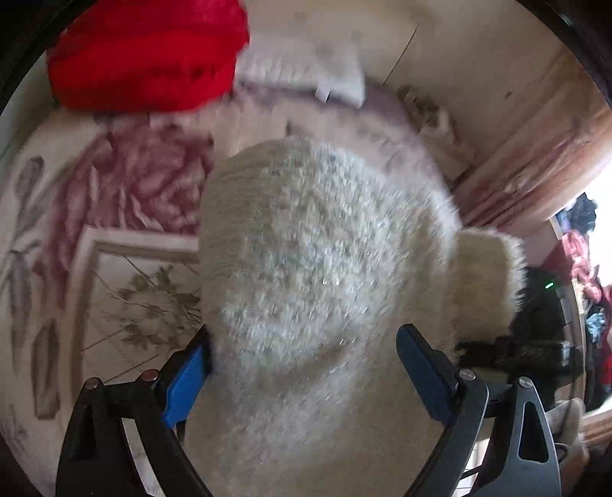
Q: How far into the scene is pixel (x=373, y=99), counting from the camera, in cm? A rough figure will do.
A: approx. 76 cm
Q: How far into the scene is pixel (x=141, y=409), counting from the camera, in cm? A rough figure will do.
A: approx. 5 cm
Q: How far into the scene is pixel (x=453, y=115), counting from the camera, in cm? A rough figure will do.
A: approx. 103 cm
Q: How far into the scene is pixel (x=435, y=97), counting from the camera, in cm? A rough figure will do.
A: approx. 100 cm
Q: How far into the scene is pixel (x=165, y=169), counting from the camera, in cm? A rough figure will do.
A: approx. 35 cm
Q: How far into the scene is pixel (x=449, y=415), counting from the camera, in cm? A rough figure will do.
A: approx. 5 cm
